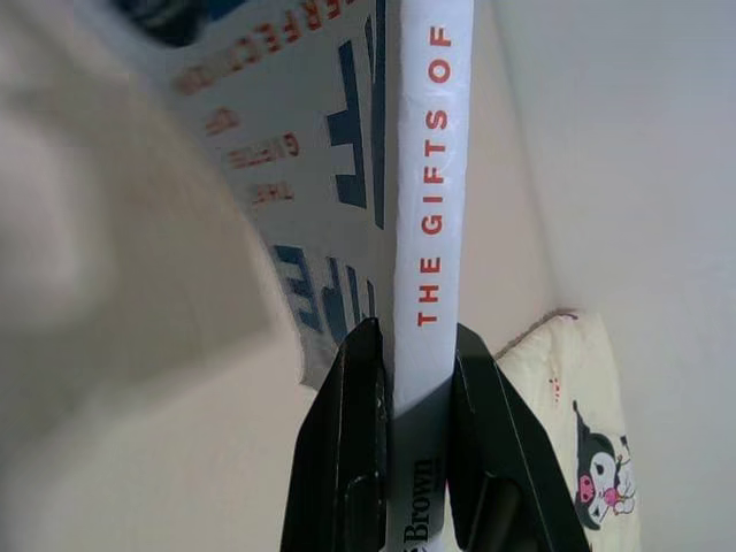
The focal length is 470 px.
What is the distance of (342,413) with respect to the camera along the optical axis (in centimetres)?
7.0

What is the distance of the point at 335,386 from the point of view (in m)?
0.075

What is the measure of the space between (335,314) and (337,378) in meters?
0.103

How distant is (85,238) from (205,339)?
10.3cm

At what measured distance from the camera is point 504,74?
0.778 metres

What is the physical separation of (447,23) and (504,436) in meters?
0.059

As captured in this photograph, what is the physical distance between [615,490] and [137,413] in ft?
2.253

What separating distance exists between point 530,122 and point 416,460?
84.2cm

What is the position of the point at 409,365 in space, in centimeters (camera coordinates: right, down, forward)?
(0.7, 1.5, 7.4)

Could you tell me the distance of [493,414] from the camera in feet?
0.229

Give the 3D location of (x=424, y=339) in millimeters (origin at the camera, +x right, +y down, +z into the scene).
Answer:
(9, 11, 74)

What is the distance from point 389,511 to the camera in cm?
8.1

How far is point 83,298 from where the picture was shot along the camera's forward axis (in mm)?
292

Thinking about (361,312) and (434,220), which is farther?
(361,312)

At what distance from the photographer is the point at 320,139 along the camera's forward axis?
5.19 inches

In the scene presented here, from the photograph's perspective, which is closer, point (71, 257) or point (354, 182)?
point (354, 182)

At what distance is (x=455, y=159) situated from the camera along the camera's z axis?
0.069 m

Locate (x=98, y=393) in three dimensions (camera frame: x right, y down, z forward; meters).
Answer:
(-0.167, 0.077, 0.289)

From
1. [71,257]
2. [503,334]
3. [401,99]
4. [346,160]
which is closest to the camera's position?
[401,99]

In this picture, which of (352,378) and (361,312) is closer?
(352,378)

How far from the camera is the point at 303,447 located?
67mm

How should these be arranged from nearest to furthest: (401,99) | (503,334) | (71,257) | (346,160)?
(401,99) → (346,160) → (71,257) → (503,334)

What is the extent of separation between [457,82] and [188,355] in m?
0.311
